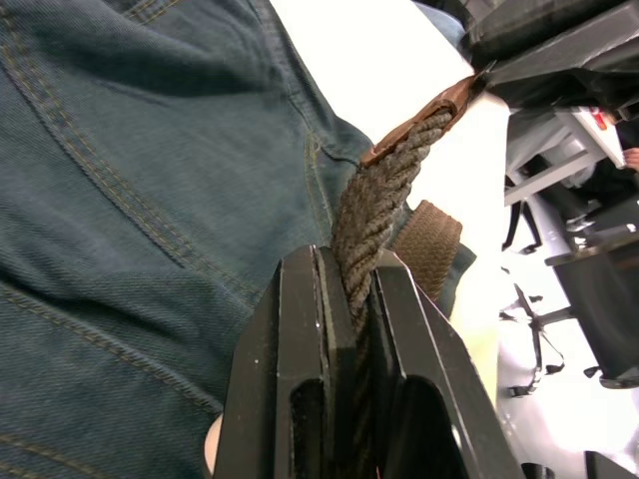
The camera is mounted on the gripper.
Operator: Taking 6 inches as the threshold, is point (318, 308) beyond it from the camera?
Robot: No
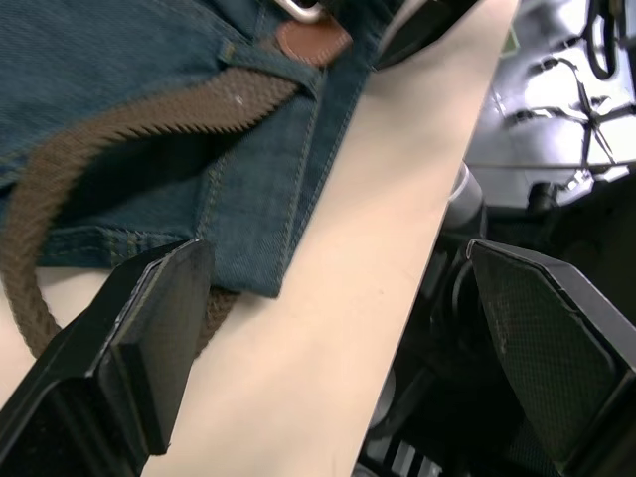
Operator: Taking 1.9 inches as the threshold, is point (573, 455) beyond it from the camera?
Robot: Yes
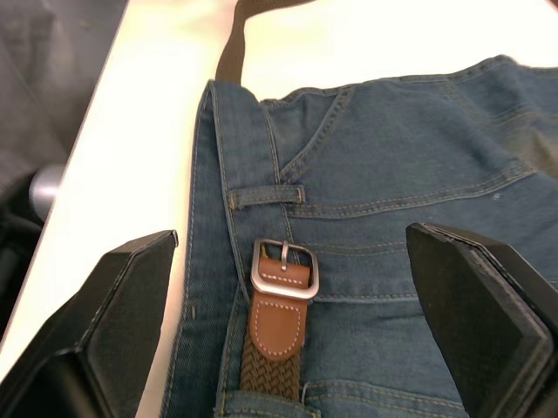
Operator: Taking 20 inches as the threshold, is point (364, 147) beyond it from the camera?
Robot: No
